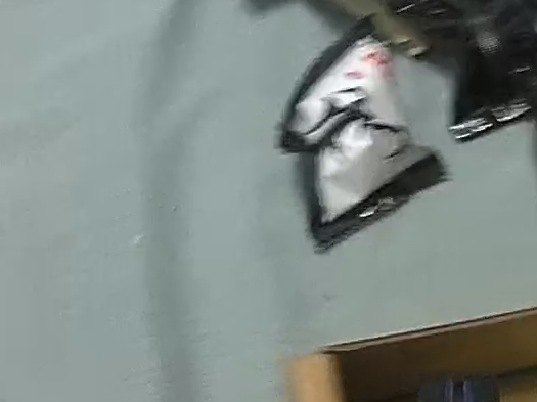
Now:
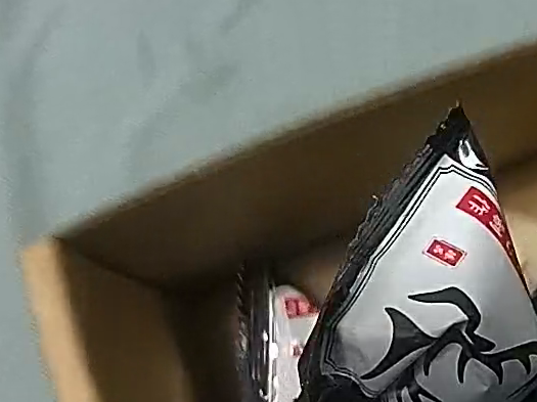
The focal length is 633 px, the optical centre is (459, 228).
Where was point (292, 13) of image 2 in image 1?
[450, 168]
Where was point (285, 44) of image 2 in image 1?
[442, 197]
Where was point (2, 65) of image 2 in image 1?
[149, 131]
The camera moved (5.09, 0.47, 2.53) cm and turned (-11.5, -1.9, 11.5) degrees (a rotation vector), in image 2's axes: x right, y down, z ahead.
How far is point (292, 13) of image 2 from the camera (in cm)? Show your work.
Same point in image 1: (450, 168)
Lens distortion: too large to triangulate
Depth by eye: about 19.6 cm
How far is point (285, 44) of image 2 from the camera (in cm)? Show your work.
Same point in image 1: (442, 197)
Lens distortion: too large to triangulate
Depth by eye: about 19.3 cm
